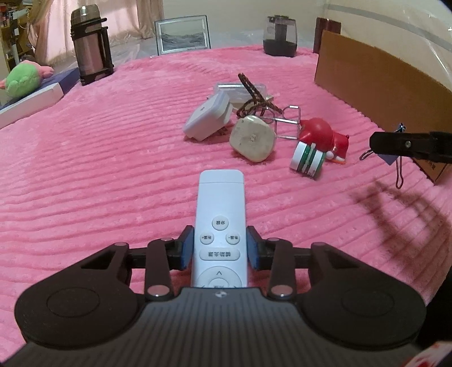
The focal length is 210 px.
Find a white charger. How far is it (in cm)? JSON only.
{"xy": [206, 117], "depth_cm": 24.0}
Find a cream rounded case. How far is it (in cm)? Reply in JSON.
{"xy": [252, 138], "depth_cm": 22.5}
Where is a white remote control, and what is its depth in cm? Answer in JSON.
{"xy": [219, 223], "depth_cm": 14.6}
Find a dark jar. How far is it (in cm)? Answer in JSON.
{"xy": [280, 35], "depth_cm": 59.0}
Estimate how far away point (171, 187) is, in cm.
21.2
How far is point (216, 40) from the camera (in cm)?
91.3
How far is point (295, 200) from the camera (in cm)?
19.2
